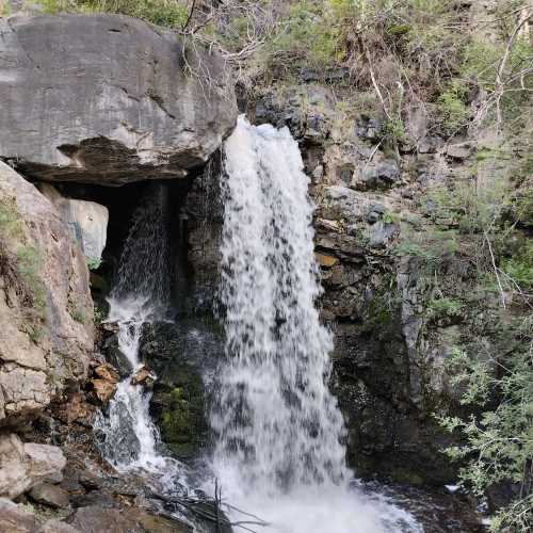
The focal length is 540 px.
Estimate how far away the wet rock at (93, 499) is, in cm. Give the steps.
Endpoints: (73, 500), (117, 500)
True span ≈ 34.8 cm
Span in pixels = 117 - 73 = 44 px
Depth = focal length · true span / span in pixels = 540 · 34.8 / 44 = 427.1 cm
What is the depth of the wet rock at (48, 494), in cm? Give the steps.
Endpoints: (29, 490), (69, 502)
True span ≈ 31.0 cm
Span in pixels = √((69 - 29)² + (502 - 490)²) = 42 px
Depth = focal length · true span / span in pixels = 540 · 31.0 / 42 = 398.6 cm
